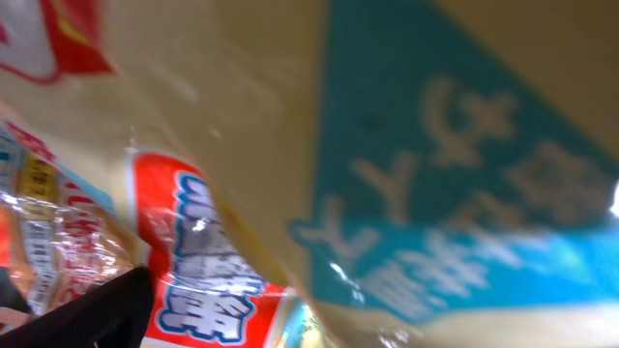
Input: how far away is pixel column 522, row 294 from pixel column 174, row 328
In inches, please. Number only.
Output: 4.3
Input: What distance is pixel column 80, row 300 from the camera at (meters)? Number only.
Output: 0.071
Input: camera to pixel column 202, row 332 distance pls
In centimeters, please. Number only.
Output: 10.1
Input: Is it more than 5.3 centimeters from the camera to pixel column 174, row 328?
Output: yes
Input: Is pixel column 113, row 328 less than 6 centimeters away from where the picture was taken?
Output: no
